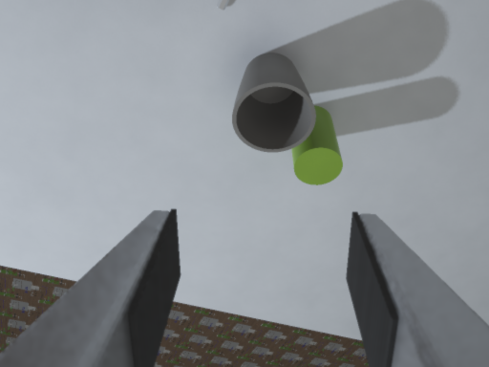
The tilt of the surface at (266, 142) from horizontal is 84 deg.
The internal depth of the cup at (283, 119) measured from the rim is 44 millimeters.
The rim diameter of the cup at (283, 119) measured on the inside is 45 millimeters.
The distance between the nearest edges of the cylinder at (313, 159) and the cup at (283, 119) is 8 millimeters.
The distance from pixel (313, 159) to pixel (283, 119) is 34 millimeters.
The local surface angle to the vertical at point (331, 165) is 90 deg.
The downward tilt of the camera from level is 48 deg.
